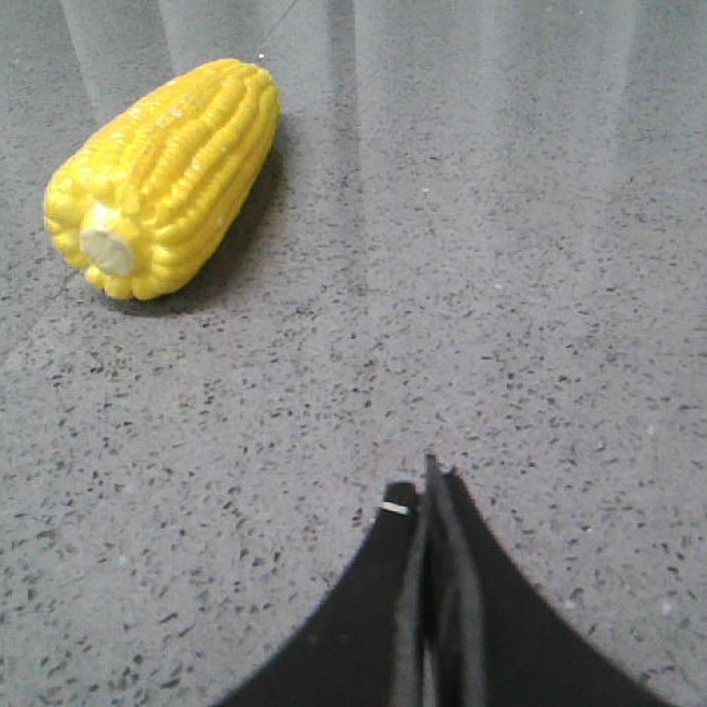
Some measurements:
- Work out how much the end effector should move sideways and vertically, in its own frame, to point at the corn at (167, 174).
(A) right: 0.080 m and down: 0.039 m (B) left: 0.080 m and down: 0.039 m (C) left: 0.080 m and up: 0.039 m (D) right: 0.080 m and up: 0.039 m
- (C) left: 0.080 m and up: 0.039 m
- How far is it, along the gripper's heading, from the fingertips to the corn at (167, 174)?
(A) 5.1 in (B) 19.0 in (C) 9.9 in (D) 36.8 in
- (A) 5.1 in
